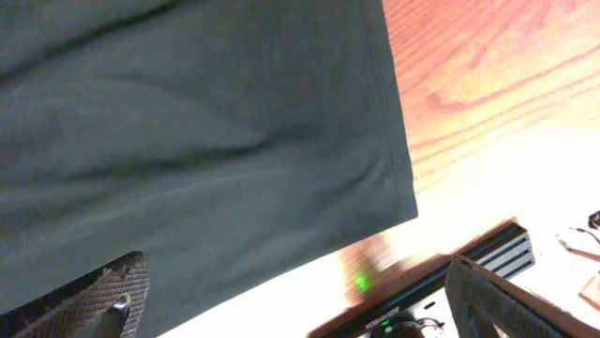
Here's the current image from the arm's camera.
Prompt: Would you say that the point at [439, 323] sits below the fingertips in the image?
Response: yes

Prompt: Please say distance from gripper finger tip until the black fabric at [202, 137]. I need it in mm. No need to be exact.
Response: 194 mm

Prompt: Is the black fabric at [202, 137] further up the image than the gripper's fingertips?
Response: yes

